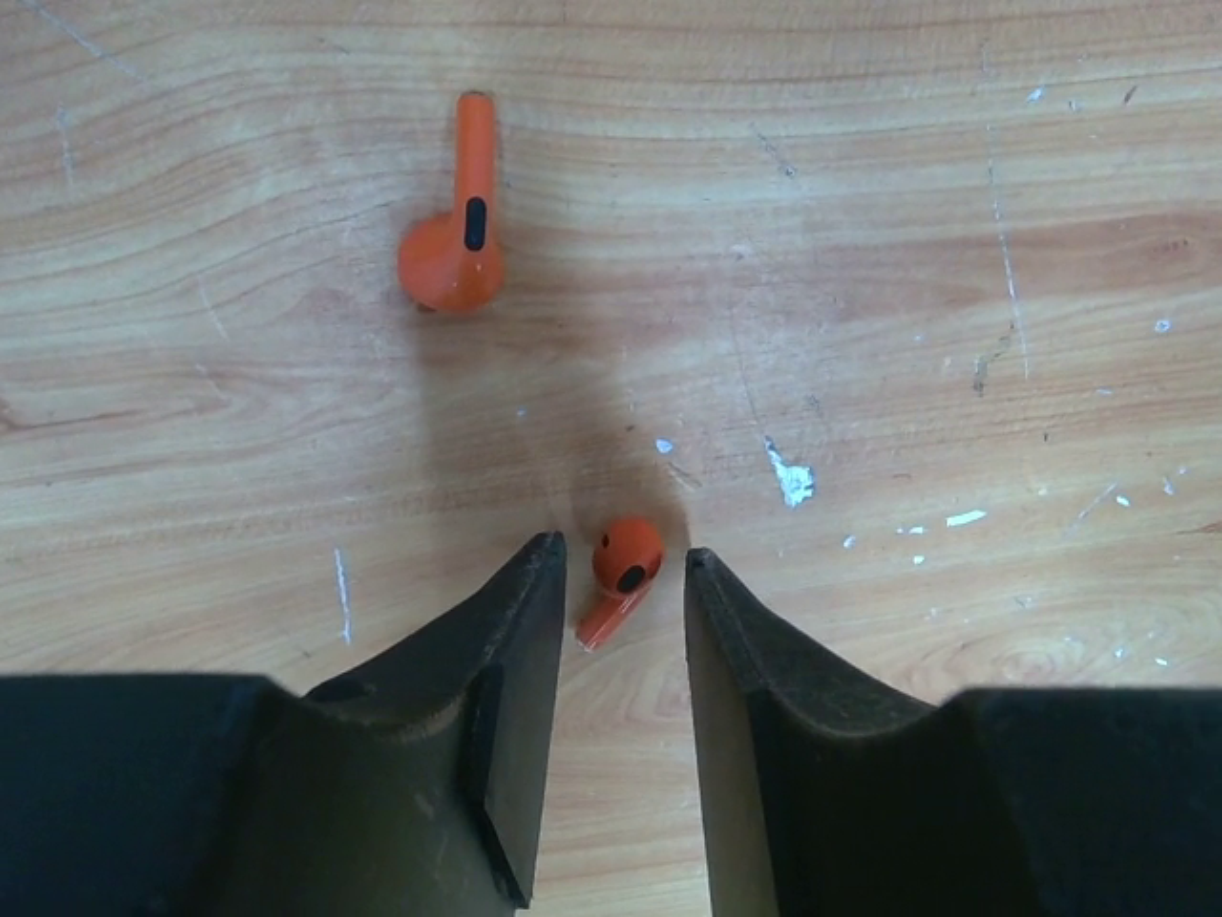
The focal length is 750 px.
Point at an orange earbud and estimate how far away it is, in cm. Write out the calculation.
Location: (631, 553)
Opposite edges: (594, 573), (642, 597)
Size in the image = sqrt((642 - 594)**2 + (597 - 573)**2) = 54 px
Physical size ~ 1.1 cm
Distance from the camera = focal length * physical size / size in the image = 750 * 1.1 / 54 = 15.3 cm
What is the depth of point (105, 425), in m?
0.129
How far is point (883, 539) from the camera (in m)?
0.161
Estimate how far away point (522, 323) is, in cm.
13.2
